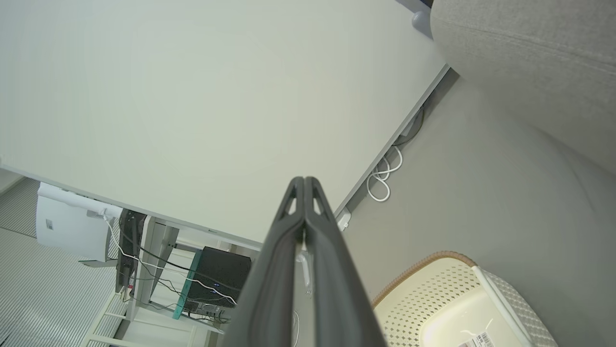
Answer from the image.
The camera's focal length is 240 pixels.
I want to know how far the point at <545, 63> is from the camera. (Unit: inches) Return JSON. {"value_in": 7.5}
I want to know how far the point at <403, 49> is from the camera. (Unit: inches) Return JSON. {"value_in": 25.3}
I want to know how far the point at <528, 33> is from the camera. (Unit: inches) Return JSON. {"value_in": 7.7}
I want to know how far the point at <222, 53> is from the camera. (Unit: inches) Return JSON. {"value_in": 24.2}
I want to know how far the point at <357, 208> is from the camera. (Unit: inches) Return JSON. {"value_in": 38.1}
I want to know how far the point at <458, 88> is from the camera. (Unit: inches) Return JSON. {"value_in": 27.4}
